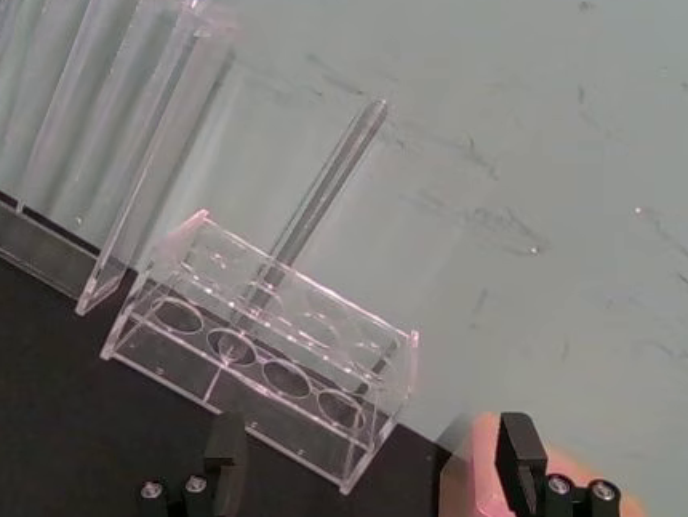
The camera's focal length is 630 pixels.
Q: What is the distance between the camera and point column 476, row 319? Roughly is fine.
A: Around 40 centimeters.
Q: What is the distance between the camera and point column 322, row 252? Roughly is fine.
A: Around 41 centimeters.
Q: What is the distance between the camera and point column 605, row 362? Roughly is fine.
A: Around 40 centimeters.
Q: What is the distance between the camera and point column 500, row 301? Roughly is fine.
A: Around 40 centimeters.
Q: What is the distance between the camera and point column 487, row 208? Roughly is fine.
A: Around 38 centimeters.
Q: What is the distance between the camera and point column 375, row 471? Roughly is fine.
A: Around 38 centimeters.
